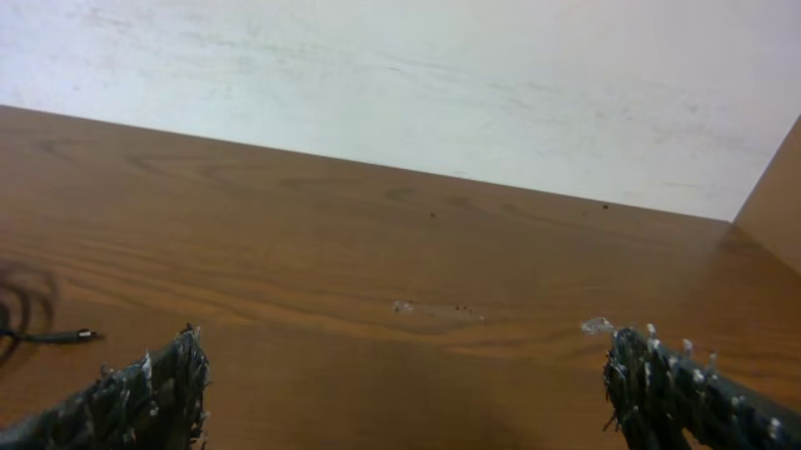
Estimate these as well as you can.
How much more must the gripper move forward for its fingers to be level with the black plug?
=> approx. 14.2 cm
